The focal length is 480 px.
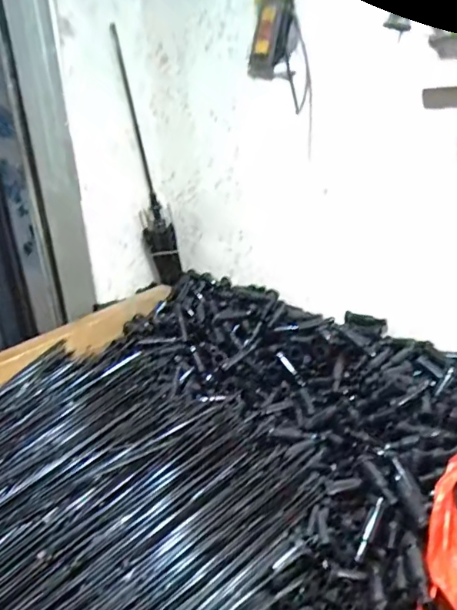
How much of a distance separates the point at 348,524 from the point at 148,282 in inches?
26.17

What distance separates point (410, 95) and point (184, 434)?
1.736 feet

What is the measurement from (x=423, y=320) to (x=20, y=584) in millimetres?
623

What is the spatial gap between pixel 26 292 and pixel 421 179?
31.56 inches

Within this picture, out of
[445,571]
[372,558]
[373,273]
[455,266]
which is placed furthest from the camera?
[373,273]

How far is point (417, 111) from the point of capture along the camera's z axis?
0.636m

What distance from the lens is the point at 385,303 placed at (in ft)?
2.531

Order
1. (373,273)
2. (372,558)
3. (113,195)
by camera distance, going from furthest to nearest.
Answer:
(113,195), (373,273), (372,558)

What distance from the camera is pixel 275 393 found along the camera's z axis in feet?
2.516

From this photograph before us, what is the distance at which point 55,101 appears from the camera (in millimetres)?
712

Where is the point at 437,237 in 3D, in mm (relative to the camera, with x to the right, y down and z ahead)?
(302, -97, 692)

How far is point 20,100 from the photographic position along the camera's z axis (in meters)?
0.693

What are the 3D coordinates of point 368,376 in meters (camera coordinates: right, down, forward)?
(0.208, 0.106, 0.711)

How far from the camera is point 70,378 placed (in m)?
0.689

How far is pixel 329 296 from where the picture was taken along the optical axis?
0.831 m

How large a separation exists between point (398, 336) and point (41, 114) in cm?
64.2

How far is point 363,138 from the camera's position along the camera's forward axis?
2.284 ft

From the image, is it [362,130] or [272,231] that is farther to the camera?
[272,231]

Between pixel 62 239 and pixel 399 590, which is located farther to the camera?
pixel 62 239

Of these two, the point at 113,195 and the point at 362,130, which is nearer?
the point at 362,130

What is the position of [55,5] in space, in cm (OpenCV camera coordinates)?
(-24.4, -42.1, 67.2)

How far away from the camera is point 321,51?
67.6 centimetres

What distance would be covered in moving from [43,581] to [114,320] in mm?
473
